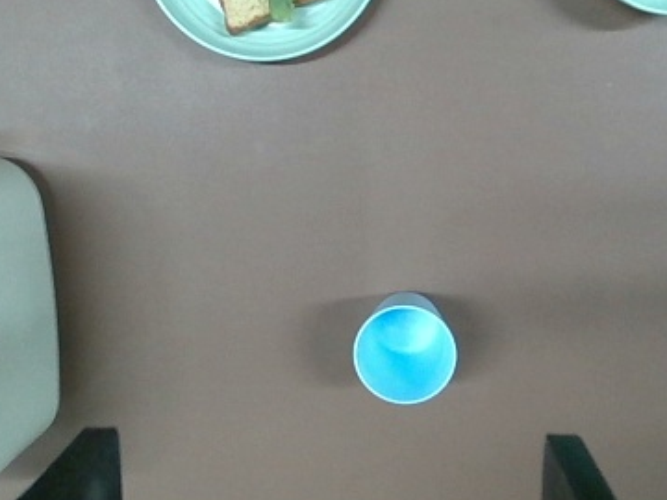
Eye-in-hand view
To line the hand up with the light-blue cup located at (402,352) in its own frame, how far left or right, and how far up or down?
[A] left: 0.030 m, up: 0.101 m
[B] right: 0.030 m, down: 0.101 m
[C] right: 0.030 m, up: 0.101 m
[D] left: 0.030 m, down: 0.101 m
[B] right: 0.030 m, down: 0.101 m
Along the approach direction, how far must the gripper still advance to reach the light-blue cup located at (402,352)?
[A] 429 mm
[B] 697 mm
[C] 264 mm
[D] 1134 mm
[A] 429 mm
